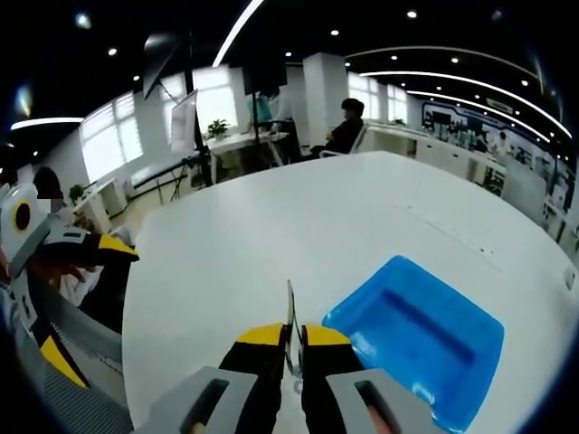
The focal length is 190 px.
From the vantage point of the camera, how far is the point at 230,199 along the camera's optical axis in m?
0.48

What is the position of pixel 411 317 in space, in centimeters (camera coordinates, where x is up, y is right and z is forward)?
(-9.8, 13.4, 16.8)

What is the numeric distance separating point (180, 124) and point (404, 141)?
11.686 feet

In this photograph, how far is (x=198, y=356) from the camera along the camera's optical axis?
0.507 ft

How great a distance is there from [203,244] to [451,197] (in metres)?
0.66

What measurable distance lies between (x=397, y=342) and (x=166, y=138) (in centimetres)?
457.3

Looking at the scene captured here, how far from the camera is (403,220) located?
0.34 meters

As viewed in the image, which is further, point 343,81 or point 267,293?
point 343,81

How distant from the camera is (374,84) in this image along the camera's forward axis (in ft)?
12.76

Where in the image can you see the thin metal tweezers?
(289, 316)

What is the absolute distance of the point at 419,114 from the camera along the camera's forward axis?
15.052ft

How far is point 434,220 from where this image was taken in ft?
1.07

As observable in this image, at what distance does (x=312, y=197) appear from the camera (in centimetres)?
44.4

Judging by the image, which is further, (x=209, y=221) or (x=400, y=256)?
(x=209, y=221)

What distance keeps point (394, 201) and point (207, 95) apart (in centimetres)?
436.9

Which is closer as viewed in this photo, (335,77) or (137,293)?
(137,293)

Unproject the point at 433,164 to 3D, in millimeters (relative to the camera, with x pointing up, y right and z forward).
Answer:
(823, 1756, 1790)

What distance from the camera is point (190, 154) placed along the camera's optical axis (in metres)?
0.56

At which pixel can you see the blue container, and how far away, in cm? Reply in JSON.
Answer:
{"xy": [416, 333], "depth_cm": 15.2}
